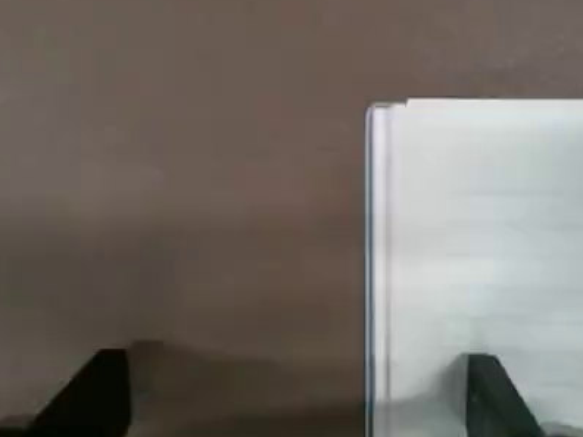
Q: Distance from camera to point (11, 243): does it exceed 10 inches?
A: No
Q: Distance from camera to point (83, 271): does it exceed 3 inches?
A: Yes
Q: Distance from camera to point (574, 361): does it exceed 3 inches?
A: Yes
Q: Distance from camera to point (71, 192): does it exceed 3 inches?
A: Yes
